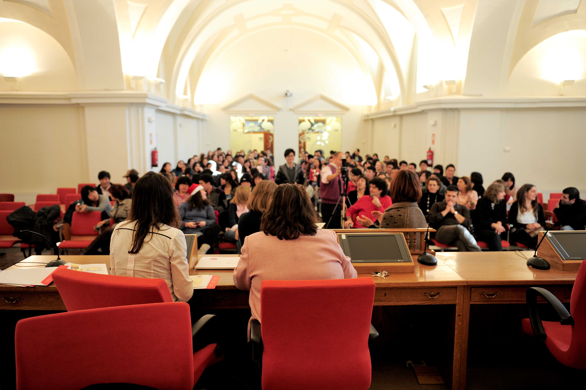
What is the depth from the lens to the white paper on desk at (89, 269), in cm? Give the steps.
Opposite edges: (68, 267), (107, 269)
Actual size across the view ≈ 31.0 cm
Apparent size = sqrt((107 - 68)^2 + (269 - 267)^2) = 39 px
Focal length ≈ 390 px
Distance from the camera = focal length * actual size / apparent size = 390 * 31.0 / 39 = 310.0 cm
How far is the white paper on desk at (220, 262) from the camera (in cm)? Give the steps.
Opposite edges: (198, 262), (238, 262)
Actual size across the view ≈ 33.9 cm
Apparent size = 238 - 198 = 40 px
Distance from the camera = focal length * actual size / apparent size = 390 * 33.9 / 40 = 330.5 cm
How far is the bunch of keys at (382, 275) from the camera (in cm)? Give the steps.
Opposite edges: (372, 275), (389, 273)
Actual size across the view ≈ 13.5 cm
Apparent size = sqrt((389 - 372)^2 + (275 - 273)^2) = 17 px
Distance from the camera = focal length * actual size / apparent size = 390 * 13.5 / 17 = 309.7 cm
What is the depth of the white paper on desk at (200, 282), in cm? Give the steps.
Opposite edges: (189, 276), (212, 275)
Actual size across the view ≈ 17.1 cm
Apparent size = sqrt((212 - 189)^2 + (276 - 275)^2) = 23 px
Distance from the camera = focal length * actual size / apparent size = 390 * 17.1 / 23 = 290.0 cm
